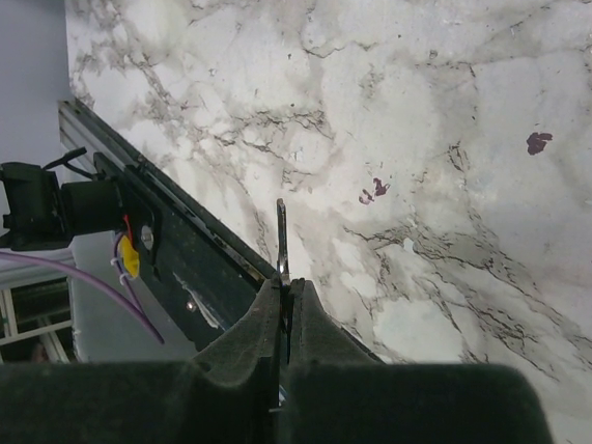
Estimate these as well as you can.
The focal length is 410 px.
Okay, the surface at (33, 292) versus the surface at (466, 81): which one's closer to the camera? the surface at (466, 81)
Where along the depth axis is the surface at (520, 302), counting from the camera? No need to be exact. 17cm
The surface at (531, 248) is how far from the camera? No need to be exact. 16cm
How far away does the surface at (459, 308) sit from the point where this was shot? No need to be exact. 19cm
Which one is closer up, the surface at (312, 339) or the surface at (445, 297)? the surface at (312, 339)
